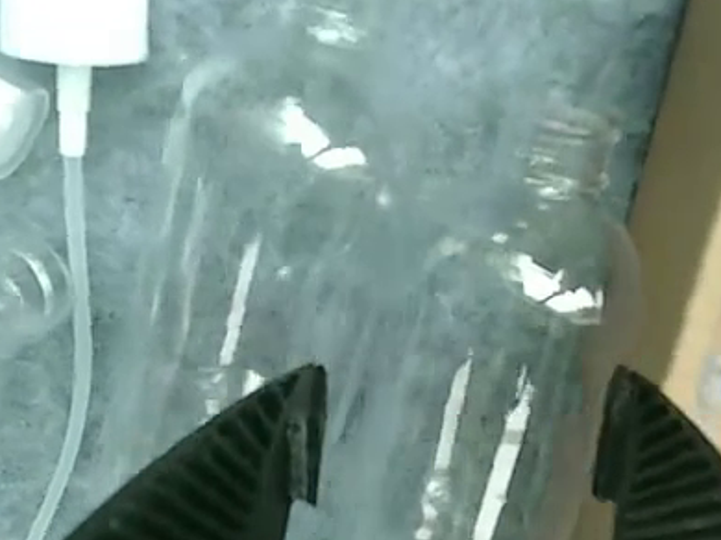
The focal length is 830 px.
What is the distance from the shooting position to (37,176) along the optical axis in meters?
0.156

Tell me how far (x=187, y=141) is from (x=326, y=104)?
0.026 meters

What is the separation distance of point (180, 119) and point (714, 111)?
0.297 ft

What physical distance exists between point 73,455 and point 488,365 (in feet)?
0.291

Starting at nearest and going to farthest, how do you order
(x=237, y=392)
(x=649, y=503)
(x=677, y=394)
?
(x=649, y=503) → (x=677, y=394) → (x=237, y=392)

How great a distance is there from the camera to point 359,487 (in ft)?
0.588

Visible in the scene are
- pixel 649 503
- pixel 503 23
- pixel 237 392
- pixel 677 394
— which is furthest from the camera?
pixel 237 392

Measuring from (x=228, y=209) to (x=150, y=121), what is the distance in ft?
0.070

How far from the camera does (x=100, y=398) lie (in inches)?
6.84

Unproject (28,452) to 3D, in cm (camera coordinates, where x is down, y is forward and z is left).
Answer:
(3.8, 17.9, 6.9)

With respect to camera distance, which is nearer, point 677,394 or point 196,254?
point 677,394

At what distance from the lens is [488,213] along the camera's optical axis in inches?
6.13

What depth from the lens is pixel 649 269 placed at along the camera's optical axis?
0.454 feet

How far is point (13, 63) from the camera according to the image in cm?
14.8

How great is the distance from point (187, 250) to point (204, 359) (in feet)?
0.077

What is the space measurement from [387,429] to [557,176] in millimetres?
63

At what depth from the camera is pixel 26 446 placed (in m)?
0.178

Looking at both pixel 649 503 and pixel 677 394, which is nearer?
pixel 649 503

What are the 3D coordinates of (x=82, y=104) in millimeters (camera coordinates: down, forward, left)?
(-28, 144, 47)

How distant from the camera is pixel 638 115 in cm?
14.8

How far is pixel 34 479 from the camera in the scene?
18.1 centimetres

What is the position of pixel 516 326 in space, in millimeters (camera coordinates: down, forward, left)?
(11, 164, -31)
